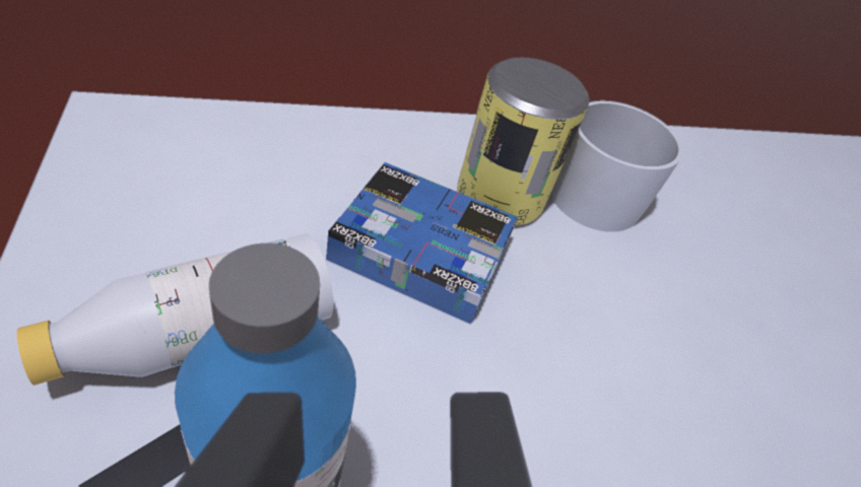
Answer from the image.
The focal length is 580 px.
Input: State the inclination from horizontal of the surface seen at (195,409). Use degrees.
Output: Roughly 64 deg.
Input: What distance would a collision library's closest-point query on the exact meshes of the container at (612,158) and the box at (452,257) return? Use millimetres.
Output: Roughly 67 mm.
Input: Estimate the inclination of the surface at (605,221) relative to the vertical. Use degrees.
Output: Roughly 5 deg.
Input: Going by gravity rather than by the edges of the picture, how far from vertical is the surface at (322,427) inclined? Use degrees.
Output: Roughly 26 deg.
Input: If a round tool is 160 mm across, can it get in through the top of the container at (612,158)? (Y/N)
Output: N.
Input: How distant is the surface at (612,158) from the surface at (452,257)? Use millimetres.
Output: Roughly 147 mm.
